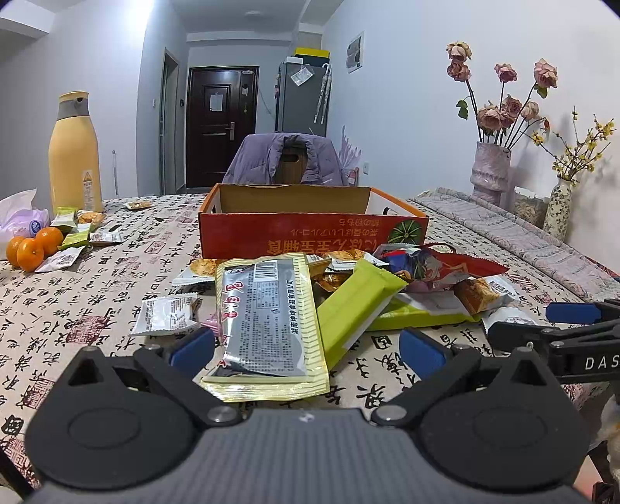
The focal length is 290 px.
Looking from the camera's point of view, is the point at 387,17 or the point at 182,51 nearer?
the point at 387,17

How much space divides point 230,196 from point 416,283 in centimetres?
40.8

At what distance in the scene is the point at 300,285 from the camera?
0.251m

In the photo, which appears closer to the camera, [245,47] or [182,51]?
[182,51]

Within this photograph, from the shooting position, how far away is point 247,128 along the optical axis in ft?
14.305

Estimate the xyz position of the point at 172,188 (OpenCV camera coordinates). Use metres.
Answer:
(-1.963, -1.014, 3.793)

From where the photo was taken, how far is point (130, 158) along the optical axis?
2.270 metres

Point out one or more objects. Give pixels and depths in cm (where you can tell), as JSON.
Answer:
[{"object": "oranges", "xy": [32, 248]}, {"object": "desk", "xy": [77, 295], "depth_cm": 26.4}, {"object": "red cardboard box", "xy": [310, 229], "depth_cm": 37.2}, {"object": "silver-and-yellow packet", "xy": [268, 322], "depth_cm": 21.3}, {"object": "yellow bottle", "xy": [74, 155], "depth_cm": 45.1}]

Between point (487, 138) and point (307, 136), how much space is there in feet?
2.727

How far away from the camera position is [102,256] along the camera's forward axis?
14.05 inches

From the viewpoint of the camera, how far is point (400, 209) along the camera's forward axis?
48.2 cm

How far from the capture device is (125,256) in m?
0.371

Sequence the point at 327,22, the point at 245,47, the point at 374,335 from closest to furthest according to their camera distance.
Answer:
the point at 374,335 → the point at 327,22 → the point at 245,47

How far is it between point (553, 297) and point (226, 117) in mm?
4851

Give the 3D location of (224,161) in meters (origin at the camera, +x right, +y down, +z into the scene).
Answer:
(-1.382, -1.605, 4.470)

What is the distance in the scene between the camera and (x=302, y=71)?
269.6 cm

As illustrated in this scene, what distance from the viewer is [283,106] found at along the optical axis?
285.0cm

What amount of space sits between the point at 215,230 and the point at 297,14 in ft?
13.440
